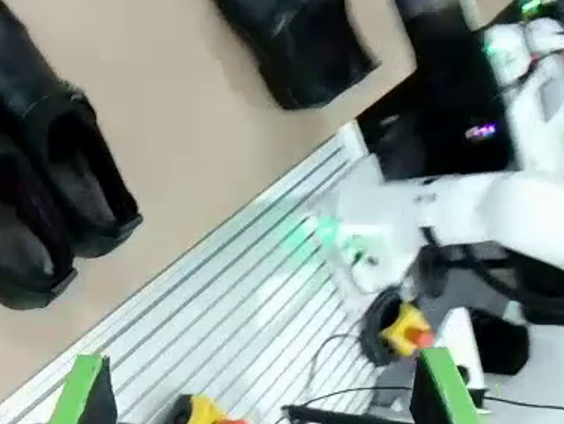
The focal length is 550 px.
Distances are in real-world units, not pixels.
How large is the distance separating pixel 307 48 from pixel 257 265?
0.35m

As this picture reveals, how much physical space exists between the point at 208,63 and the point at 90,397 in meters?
0.54

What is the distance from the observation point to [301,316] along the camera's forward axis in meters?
0.90

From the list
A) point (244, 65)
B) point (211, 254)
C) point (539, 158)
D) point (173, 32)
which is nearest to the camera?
point (173, 32)

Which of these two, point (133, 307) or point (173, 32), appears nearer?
point (173, 32)

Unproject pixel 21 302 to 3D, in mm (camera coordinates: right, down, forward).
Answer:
(-187, 66, 360)

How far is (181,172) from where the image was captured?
56.8 centimetres

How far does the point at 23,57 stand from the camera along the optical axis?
37.7cm

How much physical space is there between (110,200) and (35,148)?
8.0cm

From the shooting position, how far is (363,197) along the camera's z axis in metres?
0.96

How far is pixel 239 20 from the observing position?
626 millimetres

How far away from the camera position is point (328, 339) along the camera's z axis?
0.95 m

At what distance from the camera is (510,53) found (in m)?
1.80

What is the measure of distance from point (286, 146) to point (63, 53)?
31.4 cm

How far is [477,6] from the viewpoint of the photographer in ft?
5.57

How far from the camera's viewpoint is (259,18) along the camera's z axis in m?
0.61

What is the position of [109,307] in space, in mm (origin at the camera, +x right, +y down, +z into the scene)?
(-161, 89, 488)

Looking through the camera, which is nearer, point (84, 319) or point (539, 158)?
point (84, 319)

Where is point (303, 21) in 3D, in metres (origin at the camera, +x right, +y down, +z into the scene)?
(0.026, -0.224, 0.616)

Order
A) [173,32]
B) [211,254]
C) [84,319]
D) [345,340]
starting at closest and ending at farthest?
[84,319], [173,32], [211,254], [345,340]

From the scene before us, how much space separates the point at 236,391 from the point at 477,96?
4.803ft

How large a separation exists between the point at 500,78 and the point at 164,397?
1602 mm

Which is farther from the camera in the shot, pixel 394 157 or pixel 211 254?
pixel 394 157
